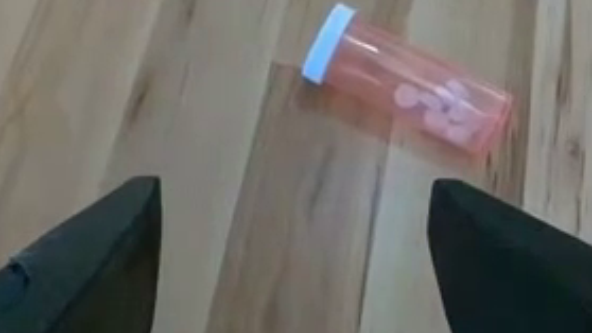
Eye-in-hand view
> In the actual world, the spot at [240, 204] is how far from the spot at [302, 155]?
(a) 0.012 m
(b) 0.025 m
b
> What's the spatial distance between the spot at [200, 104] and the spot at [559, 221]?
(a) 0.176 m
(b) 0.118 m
b
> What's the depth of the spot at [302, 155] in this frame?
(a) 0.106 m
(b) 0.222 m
b
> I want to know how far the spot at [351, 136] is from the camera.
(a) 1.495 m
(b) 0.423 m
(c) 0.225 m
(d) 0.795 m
c
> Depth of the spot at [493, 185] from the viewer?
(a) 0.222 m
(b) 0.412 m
a
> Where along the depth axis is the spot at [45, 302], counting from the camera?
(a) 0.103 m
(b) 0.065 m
b
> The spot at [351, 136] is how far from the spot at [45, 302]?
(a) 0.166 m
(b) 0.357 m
a
